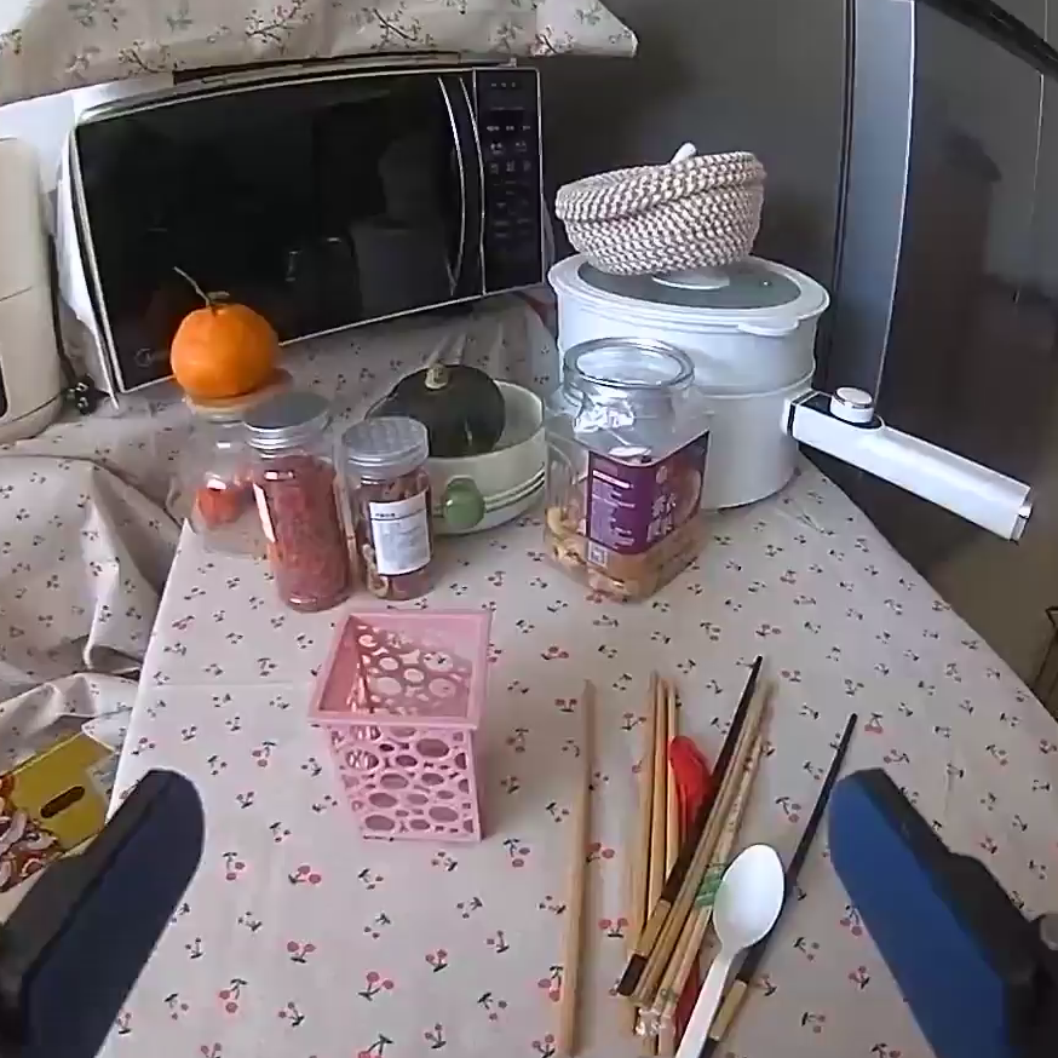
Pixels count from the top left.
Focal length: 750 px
Prompt: Picture a shutter sliding up over the image from the bottom. Which gets covered first: the white plastic spoon at (747,902) or the dark green squash at (452,407)?
Response: The white plastic spoon.

Prompt: If y grows downward from the top of the photo, does the dark green squash at (452,407) have a bigger y than the white plastic spoon at (747,902)?
Response: No.

